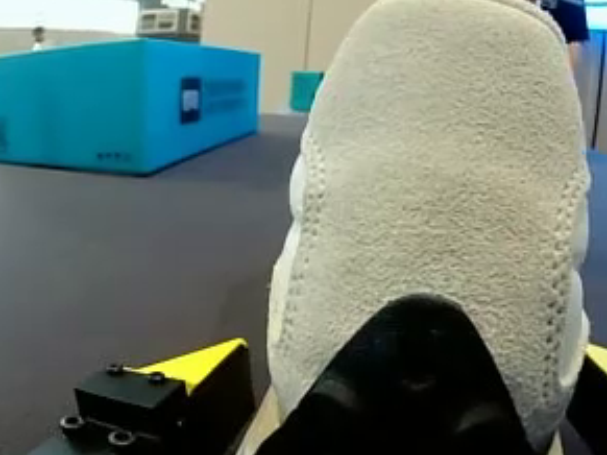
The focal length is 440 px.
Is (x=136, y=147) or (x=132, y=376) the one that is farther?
(x=136, y=147)

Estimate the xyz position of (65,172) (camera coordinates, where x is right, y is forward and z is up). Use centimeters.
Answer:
(-27.8, 45.4, 5.3)

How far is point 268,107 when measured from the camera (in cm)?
263.0

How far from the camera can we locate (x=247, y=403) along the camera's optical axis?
10.9 centimetres

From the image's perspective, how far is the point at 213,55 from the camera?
0.558 m

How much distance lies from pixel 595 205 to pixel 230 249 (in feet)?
1.121

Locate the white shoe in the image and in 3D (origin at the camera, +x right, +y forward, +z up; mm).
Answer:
(426, 195), at (16, 56, 4)

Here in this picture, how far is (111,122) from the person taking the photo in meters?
0.439

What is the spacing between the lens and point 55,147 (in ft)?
1.549

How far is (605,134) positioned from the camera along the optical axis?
1841 millimetres

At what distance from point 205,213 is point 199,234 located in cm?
4.3

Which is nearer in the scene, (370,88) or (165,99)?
(370,88)

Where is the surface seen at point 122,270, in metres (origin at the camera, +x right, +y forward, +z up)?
(-0.107, 0.243, -0.026)

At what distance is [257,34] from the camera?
2.506 metres

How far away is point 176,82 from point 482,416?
1.627 feet

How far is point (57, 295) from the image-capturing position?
0.209 metres

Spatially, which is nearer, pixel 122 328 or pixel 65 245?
pixel 122 328
